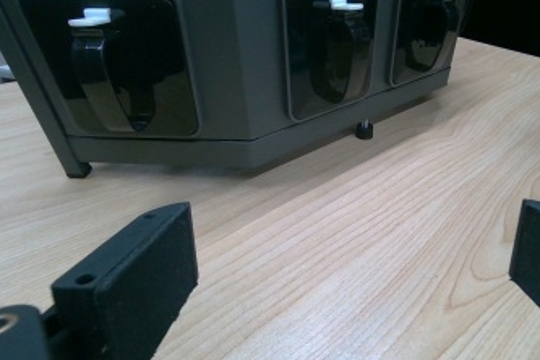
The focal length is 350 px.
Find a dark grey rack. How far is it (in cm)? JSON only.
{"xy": [240, 81], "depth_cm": 21.3}
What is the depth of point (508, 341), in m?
0.171
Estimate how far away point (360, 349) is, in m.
0.164
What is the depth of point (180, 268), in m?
0.089
